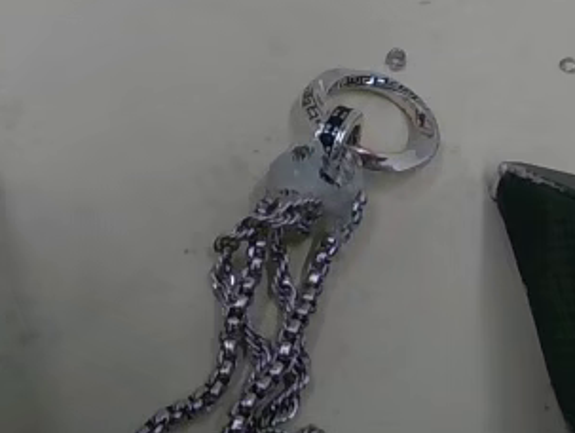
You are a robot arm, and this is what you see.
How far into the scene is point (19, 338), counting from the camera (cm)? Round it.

9 centimeters

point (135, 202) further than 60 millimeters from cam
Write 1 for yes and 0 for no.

1

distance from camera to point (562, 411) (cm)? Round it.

10 centimeters

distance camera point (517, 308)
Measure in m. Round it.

0.10 meters

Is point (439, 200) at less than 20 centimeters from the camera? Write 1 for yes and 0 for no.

1

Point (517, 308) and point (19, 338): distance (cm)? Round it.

6 centimeters

